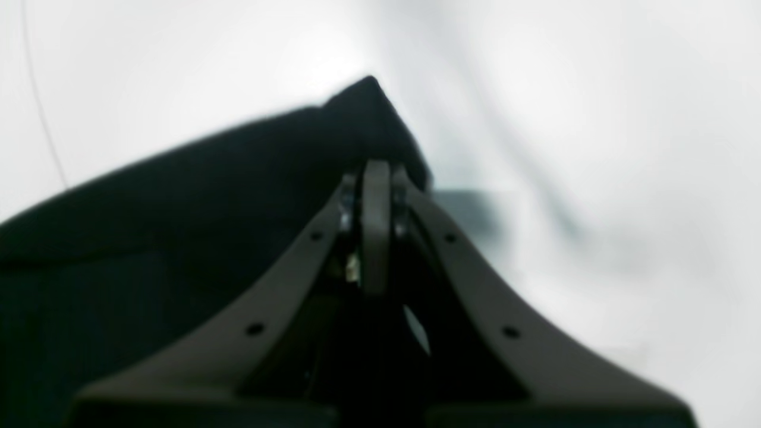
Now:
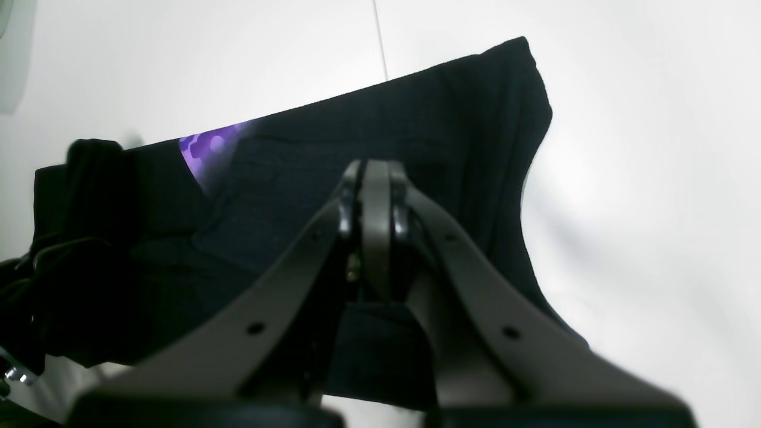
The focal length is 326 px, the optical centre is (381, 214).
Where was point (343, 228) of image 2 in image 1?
on the gripper
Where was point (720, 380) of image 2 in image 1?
out of view
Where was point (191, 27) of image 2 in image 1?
out of view
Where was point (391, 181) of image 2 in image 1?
on the gripper
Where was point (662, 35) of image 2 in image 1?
[399, 54]
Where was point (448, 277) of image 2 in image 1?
on the gripper
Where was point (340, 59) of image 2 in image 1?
out of view
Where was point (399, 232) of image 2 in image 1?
moved
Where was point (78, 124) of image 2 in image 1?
out of view
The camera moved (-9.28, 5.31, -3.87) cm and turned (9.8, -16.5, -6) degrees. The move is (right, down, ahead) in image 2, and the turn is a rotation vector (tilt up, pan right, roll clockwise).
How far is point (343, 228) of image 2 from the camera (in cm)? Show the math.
Match in image 1: it moves with the camera, so can't triangulate
Depth by eye ≈ 9.0 cm
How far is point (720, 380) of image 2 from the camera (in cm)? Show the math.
Match in image 1: out of view, so can't triangulate
Depth by eye ≈ 15.1 cm
